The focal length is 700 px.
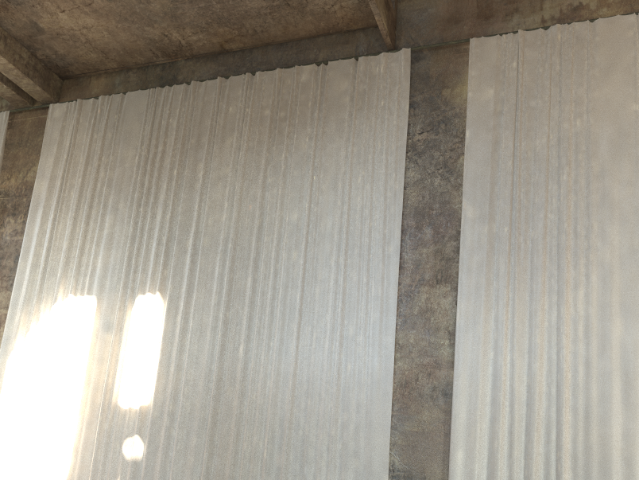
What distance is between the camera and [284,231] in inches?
470

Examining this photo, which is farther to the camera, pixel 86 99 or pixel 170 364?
pixel 86 99

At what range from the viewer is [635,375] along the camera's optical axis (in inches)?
363

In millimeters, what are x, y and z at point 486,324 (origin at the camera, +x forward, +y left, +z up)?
(10144, -2417, -1228)

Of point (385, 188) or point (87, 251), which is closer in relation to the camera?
point (385, 188)

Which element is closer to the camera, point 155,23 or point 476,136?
point 476,136

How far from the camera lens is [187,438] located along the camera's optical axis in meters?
11.1

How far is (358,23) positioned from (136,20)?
161 inches

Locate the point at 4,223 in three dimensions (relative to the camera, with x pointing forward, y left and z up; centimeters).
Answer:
(1445, 653, 34)

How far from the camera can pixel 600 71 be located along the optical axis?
11.0 metres

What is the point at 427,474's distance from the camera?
32.1 feet

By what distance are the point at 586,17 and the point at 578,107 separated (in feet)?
5.56

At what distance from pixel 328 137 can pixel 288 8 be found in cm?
240

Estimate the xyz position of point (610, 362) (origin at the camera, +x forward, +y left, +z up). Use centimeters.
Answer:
(938, -392, -165)

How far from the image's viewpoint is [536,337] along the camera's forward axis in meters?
9.79

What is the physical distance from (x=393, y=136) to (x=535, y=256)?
3.14 m

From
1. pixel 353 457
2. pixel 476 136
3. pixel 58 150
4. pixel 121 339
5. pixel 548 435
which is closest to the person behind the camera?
pixel 548 435

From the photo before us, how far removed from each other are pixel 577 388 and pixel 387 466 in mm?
2844

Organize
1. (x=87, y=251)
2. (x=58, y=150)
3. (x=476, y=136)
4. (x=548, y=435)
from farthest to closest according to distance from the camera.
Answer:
(x=58, y=150)
(x=87, y=251)
(x=476, y=136)
(x=548, y=435)

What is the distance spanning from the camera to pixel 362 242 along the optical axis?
37.2ft

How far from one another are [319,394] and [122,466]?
3.63m

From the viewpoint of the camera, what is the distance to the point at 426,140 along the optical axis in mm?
11803

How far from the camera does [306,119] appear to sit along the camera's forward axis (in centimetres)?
1258
